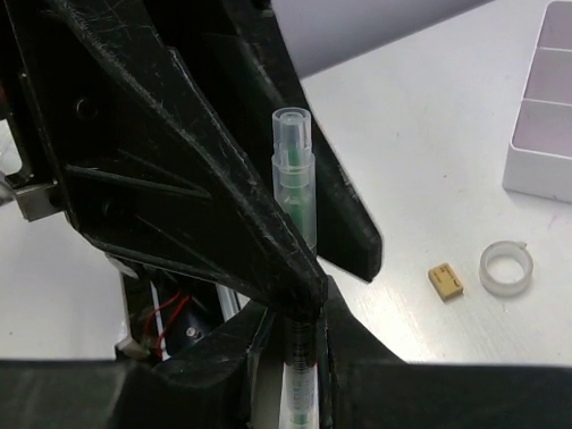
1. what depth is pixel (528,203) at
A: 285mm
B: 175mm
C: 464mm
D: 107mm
C: 464mm
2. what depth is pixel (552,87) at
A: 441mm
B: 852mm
A: 441mm
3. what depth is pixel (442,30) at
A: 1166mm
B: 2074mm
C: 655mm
C: 655mm
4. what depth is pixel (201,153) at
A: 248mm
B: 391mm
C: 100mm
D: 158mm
C: 100mm
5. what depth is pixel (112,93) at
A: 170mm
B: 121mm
B: 121mm
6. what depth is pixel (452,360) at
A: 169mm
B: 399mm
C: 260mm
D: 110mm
B: 399mm
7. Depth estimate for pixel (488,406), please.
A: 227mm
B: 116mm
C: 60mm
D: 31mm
D: 31mm
